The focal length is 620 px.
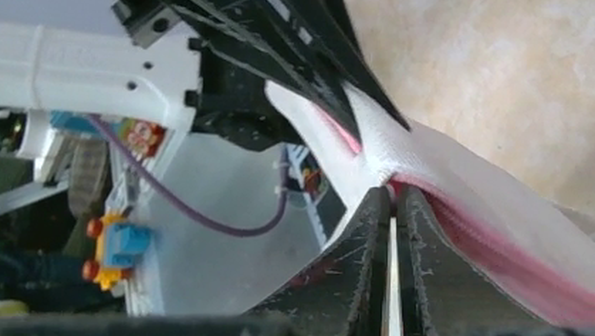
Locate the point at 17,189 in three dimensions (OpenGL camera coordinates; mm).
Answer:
(-1232, -84, -3048)

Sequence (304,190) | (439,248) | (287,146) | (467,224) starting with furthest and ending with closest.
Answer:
(287,146)
(304,190)
(467,224)
(439,248)

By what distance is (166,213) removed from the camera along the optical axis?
0.934 m

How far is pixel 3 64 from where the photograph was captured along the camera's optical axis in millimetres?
461

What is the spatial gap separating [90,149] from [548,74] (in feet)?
5.435

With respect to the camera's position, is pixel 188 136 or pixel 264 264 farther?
pixel 188 136

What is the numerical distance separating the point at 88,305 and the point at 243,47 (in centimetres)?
320.0

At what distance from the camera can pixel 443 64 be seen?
48.0cm

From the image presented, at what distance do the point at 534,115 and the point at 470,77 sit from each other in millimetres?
72

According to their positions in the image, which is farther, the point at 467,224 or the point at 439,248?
the point at 467,224

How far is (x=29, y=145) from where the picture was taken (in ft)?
4.772

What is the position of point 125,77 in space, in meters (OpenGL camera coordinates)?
(-0.124, 0.068, -0.479)

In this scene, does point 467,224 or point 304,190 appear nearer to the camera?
point 467,224

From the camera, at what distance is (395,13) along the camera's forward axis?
0.543 meters

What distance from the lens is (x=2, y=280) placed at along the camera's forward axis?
294.6 cm

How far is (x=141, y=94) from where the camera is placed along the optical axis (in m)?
0.483

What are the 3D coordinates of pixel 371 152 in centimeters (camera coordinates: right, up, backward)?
(2.0, 0.4, -16.3)

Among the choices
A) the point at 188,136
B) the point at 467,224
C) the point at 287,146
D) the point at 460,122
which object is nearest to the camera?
the point at 467,224

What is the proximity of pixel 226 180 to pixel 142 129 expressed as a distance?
0.284 meters

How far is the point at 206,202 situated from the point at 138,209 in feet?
0.844

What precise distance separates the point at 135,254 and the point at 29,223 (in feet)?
8.141

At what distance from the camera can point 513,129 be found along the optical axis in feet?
1.345

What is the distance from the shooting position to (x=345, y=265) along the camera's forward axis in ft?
0.308
